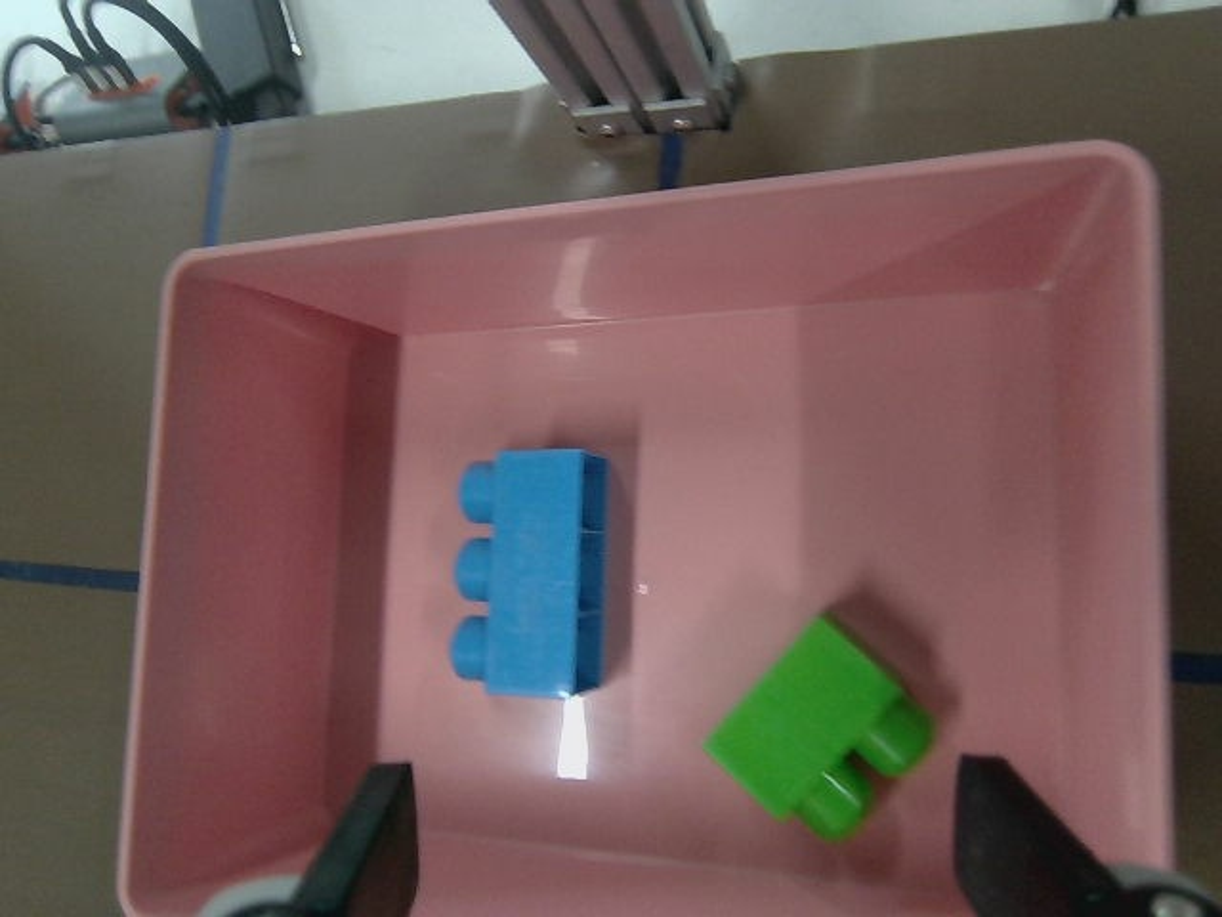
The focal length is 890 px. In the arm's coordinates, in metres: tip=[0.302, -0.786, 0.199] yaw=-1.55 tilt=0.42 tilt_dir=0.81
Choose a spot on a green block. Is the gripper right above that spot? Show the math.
Green block: pixel (825, 707)
Spot straight below the gripper: (793, 699)
Error right in the picture ~ 0.011 m
Error up in the picture ~ -0.002 m
Picture right, in the arm's axes = (cos(yaw), sin(yaw)) = (cos(-1.55), sin(-1.55)) = (0.021, -1.000)
Picture up, in the arm's axes = (-sin(yaw), cos(yaw)) = (1.000, 0.021)
Move = error right * picture right + error up * picture up = 0.011 * (0.021, -1.000) + (-0.002) * (1.000, 0.021) = (-0.002, -0.011) m
New position = tip + move = (0.302, -0.786) + (-0.002, -0.011) = (0.300, -0.797) m
Distance to move = sqrt((-0.002)**2 + (-0.011)**2) = 0.011 m
Lined up (within 0.02 m)? 0.011 < 0.02, so yes
